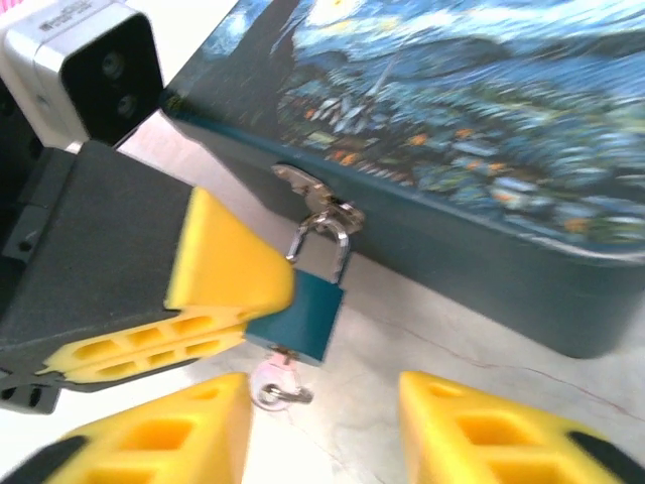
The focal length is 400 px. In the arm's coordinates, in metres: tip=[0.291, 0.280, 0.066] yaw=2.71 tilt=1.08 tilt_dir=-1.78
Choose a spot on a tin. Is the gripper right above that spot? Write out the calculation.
Tin: at (484, 131)
Where the gripper would land: (385, 426)
Gap right in the picture ~ 0.048 m
Gap up in the picture ~ 0.045 m
Picture right, in the arm's axes = (cos(yaw), sin(yaw)) = (cos(2.71), sin(2.71)) = (-0.908, 0.418)
Picture up, in the arm's axes = (-sin(yaw), cos(yaw)) = (-0.418, -0.908)
Move = gap right * picture right + gap up * picture up = 0.048 * (-0.908, 0.418) + 0.045 * (-0.418, -0.908) = (-0.062, -0.021) m
New position = tip + move = (0.291, 0.280) + (-0.062, -0.021) = (0.229, 0.259) m
Distance to move = sqrt((-0.062)**2 + (-0.021)**2) = 0.065 m
Lined up (within 0.02 m)? 0.065 >= 0.02, so no
